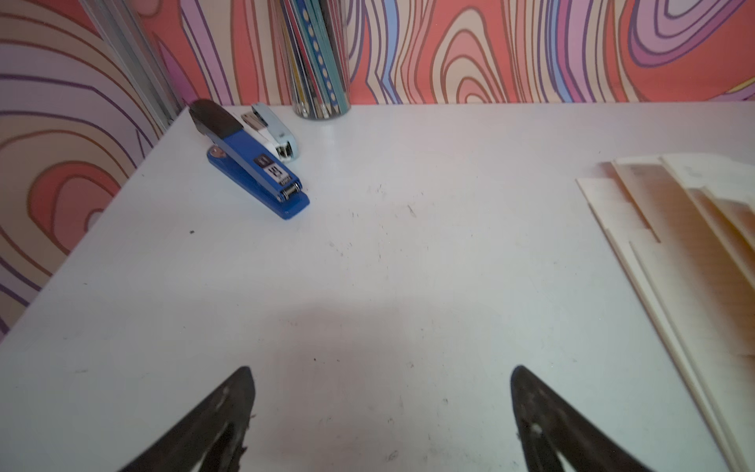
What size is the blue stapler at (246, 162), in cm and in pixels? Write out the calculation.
True size ≈ 14.8 cm
Edges: (189, 109), (298, 211)
Size in the image = √((298 - 189)² + (211 - 109)²) = 149 px
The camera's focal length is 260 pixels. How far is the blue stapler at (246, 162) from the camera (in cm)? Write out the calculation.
Distance from the camera = focal length · true size / size in the image = 260 · 14.8 / 149 = 25.8 cm
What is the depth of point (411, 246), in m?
0.239
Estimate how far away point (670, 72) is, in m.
0.423
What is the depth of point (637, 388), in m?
0.172
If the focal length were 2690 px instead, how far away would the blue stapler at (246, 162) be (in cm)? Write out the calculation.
Distance from the camera = focal length · true size / size in the image = 2690 · 14.8 / 149 = 267.2 cm
